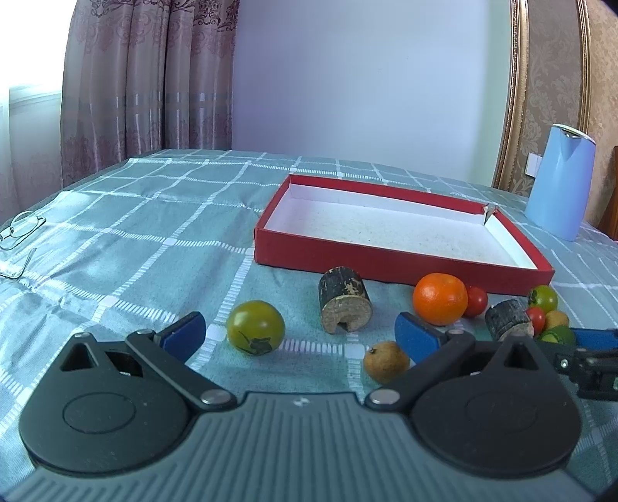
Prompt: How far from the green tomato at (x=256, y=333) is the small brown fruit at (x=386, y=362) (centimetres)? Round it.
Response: 7 cm

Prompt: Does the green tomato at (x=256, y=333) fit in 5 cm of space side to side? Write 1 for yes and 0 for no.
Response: 1

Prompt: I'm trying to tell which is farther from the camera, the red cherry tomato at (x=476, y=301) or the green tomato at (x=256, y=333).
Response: the red cherry tomato

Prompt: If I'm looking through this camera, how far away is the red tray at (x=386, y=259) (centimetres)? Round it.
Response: 22 cm

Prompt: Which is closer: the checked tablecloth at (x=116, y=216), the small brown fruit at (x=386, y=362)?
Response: the small brown fruit

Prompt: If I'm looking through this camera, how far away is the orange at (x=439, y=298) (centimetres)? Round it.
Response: 19 cm

